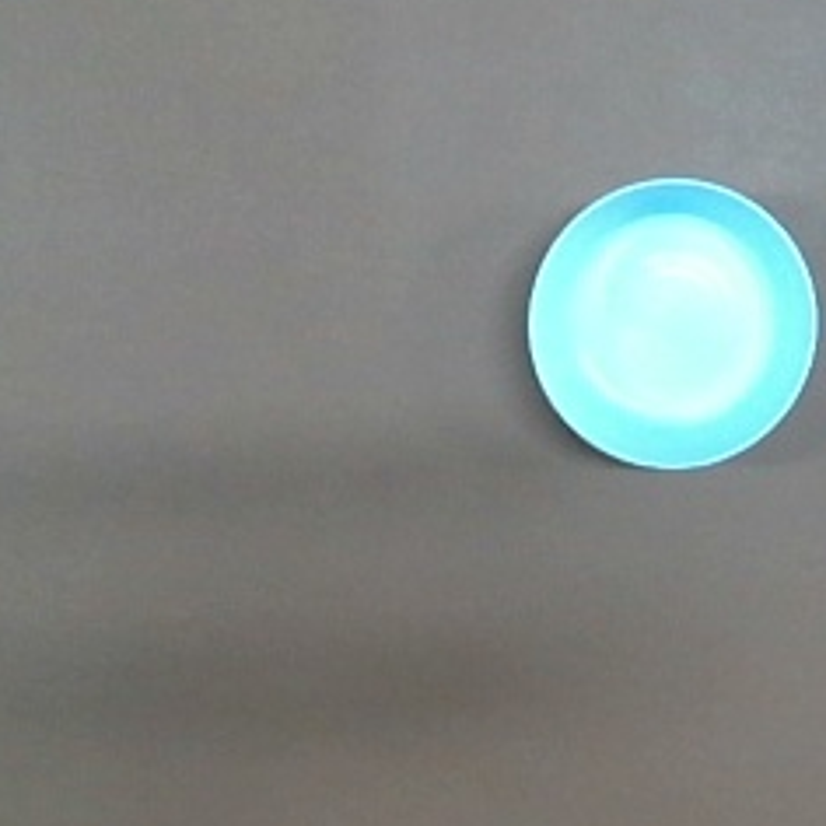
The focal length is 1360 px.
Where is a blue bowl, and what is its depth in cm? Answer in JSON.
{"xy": [670, 313], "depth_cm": 59.6}
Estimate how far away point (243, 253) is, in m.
0.603
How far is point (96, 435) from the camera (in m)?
0.620
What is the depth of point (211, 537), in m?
0.628
